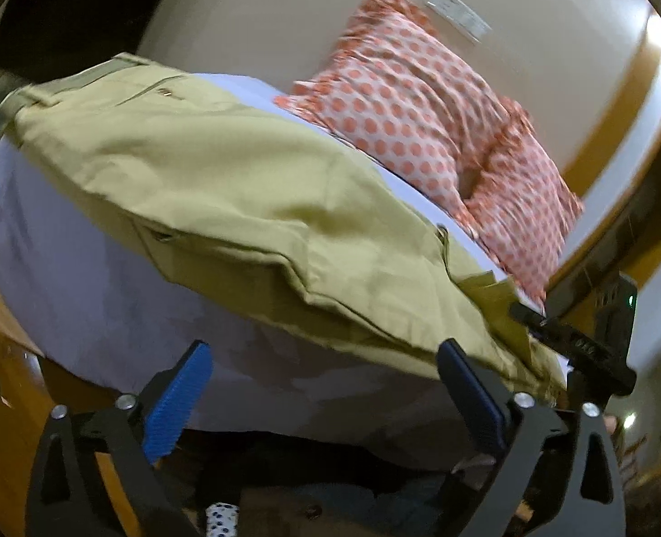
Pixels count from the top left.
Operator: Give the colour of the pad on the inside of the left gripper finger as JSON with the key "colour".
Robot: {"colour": "blue"}
Operator: Please tell me whether the spot at pixel column 332, row 147 or the pants at column 218, row 188 is farther from the camera.
Robot: spot at pixel column 332, row 147
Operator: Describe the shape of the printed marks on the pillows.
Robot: The printed marks on the pillows are round dots.
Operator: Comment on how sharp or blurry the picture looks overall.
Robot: The picture looks somewhat soft and blurry overall, with little fine detail.
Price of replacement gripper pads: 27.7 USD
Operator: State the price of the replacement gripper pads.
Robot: The replacement gripper pads cost 27.7 USD.
